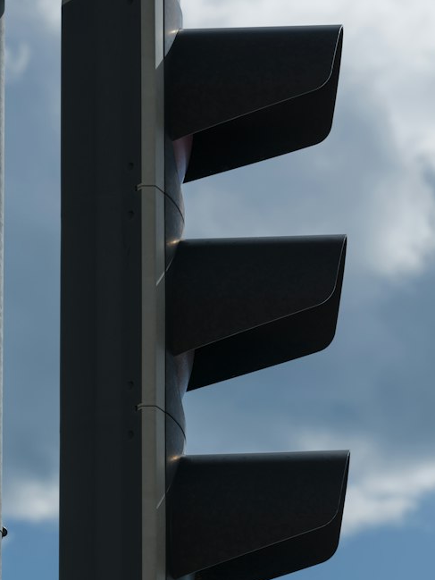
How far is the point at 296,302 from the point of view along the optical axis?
34.3 ft

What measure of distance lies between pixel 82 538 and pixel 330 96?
5.93 feet

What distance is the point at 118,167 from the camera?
34.3ft

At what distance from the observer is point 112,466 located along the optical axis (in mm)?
9895

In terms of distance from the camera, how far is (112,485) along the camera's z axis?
9.86 m

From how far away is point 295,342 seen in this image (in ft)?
35.9

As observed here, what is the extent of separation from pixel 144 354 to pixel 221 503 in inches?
17.9

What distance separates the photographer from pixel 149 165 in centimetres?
1040

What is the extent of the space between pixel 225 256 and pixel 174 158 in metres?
0.44

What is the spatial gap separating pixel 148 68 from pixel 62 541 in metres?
1.45

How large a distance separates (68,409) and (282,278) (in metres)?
0.78

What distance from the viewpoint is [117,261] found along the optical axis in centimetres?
1025

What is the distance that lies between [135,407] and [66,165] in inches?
37.3

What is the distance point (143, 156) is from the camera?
1042 cm

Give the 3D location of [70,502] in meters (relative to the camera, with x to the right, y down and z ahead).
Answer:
(-0.38, 0.56, 9.91)

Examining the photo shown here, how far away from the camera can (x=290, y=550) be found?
411 inches

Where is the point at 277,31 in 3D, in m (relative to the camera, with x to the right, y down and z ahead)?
(0.17, -0.74, 10.91)

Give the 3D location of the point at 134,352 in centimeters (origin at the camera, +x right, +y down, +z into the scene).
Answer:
(-22, 17, 1008)
